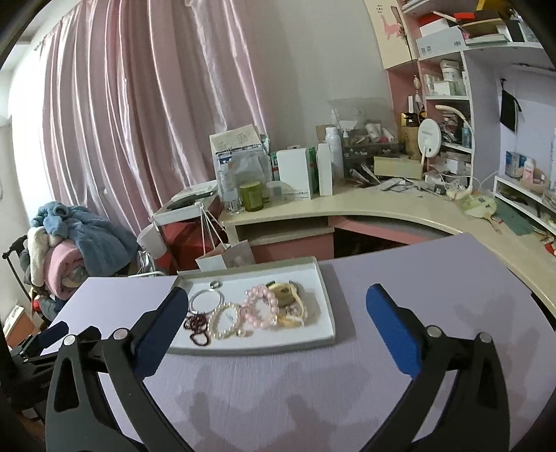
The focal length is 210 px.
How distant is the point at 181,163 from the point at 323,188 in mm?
713

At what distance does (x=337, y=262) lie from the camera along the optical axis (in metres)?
0.424

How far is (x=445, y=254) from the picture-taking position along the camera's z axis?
0.359 metres

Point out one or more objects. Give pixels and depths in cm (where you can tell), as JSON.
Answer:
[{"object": "silver ring", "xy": [205, 301]}, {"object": "purple table", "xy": [434, 278], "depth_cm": 31.4}, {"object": "white bead bracelet", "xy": [226, 322]}, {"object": "pink bead bracelet", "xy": [259, 308]}, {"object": "flat tray", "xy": [327, 313]}]

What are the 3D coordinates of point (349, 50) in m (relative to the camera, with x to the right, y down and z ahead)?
(0.375, -0.919, 0.792)

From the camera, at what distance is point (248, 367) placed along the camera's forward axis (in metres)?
0.248

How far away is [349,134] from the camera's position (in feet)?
2.848

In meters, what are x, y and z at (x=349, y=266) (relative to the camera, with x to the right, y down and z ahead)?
(0.143, 0.081, 0.406)

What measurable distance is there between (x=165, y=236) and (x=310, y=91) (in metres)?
0.945

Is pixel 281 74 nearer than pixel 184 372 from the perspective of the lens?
No

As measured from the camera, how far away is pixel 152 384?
21.7cm

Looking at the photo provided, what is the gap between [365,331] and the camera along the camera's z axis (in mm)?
268

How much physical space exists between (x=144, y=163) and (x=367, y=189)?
3.511 feet

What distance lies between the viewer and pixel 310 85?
2.914 feet

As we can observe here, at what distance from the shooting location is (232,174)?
28.94 inches

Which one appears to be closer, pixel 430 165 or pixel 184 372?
pixel 184 372

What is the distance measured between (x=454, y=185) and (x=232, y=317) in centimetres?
86.2

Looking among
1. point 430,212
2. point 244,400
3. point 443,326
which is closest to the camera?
point 244,400
